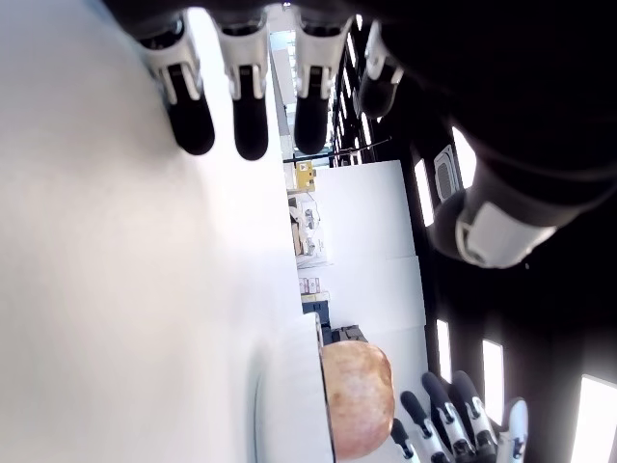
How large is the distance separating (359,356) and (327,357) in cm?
2.1

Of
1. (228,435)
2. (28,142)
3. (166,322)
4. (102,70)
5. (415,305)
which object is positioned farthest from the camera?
(415,305)

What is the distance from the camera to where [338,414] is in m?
0.225

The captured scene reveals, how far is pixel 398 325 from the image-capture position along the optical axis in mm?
4154

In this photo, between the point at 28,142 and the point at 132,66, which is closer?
the point at 28,142

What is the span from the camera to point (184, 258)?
0.142 m

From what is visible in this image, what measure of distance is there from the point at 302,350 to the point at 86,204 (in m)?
0.156

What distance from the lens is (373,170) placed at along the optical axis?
4089 millimetres

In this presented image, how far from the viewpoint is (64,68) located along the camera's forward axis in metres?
0.066

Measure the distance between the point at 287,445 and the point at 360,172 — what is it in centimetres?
403.9

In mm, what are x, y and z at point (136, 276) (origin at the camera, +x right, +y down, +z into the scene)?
(-46, 11, 101)

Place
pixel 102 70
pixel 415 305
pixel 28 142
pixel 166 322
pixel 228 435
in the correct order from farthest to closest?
1. pixel 415 305
2. pixel 228 435
3. pixel 166 322
4. pixel 102 70
5. pixel 28 142

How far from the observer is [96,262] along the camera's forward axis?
8.0cm

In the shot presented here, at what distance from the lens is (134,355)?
0.093 metres

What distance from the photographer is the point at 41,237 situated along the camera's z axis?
6.1 centimetres

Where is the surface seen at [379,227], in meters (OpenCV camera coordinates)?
(0.756, -0.065, 4.163)

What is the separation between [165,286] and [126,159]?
43mm

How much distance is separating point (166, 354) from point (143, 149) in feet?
0.203

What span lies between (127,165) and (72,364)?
0.057m

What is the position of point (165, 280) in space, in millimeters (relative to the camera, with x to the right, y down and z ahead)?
(-44, 15, 121)

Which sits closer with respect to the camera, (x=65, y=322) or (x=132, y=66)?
(x=65, y=322)

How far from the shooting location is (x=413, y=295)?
414.5cm
